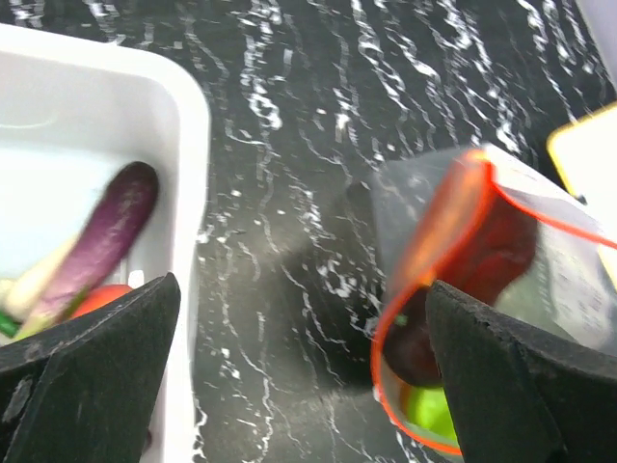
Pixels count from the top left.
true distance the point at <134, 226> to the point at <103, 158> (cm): 7.5
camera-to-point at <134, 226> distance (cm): 34.6
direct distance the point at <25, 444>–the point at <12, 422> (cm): 0.6
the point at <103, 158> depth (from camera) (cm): 37.0
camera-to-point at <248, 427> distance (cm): 37.9
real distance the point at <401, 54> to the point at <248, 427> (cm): 45.2
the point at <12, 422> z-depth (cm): 6.6
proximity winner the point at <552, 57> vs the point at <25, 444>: point at <25, 444>
